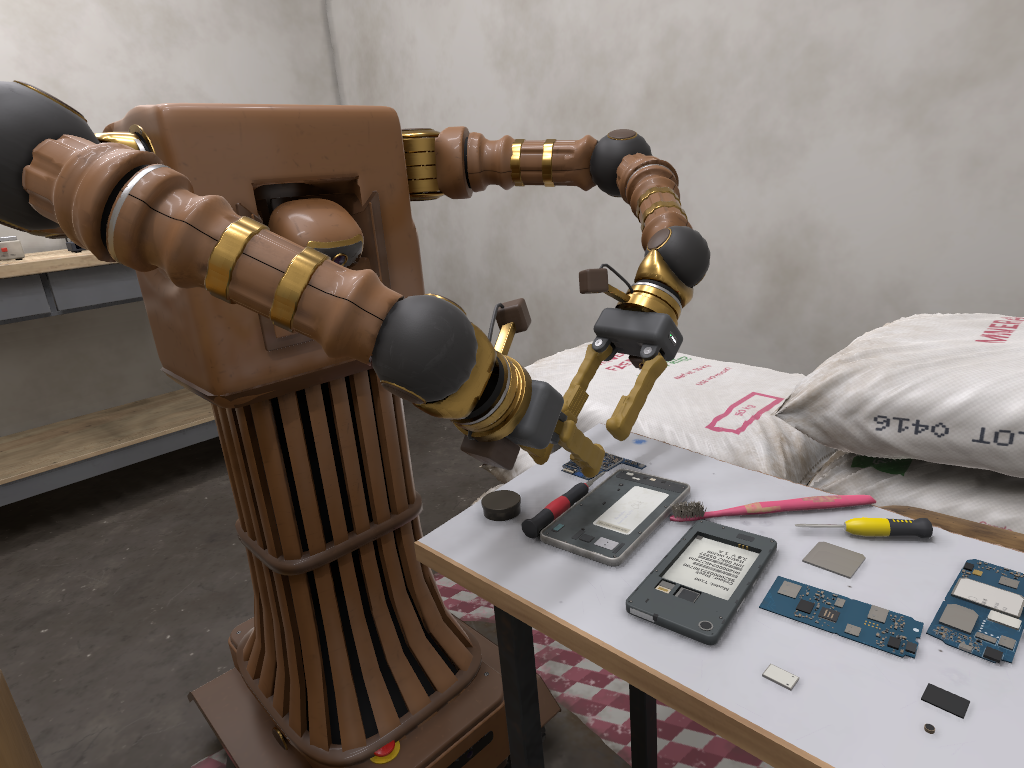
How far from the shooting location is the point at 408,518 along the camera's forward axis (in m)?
1.00

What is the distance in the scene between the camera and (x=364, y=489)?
96.7 centimetres

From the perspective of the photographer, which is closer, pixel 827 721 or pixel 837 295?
pixel 827 721

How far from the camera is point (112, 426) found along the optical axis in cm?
230.6

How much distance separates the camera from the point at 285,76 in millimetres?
2847

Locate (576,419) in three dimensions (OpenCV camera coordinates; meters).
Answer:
(0.070, 0.038, 0.671)

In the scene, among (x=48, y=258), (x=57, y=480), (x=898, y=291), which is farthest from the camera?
(x=57, y=480)

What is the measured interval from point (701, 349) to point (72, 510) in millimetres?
2261

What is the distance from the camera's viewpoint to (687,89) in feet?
5.85

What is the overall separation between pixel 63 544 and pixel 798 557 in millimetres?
2280

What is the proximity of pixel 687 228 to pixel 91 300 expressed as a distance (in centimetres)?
202.4

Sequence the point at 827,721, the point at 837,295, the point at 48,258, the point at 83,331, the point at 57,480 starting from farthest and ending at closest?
the point at 83,331, the point at 57,480, the point at 48,258, the point at 837,295, the point at 827,721

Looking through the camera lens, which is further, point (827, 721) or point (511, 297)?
point (511, 297)

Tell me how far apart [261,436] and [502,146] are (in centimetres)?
54.4

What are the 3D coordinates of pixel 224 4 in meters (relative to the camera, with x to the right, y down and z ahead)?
(-1.213, -1.602, 2.625)

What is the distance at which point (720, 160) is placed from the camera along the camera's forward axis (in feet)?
5.81

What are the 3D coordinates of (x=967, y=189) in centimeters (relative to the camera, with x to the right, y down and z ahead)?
(101.6, -43.4, 138.8)

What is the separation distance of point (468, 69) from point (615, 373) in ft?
4.95

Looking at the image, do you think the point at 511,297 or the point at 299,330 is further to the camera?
the point at 511,297

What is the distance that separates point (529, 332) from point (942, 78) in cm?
153.1

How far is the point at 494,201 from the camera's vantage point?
8.111ft

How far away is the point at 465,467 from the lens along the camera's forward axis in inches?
90.06

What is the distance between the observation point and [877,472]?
3.262 feet
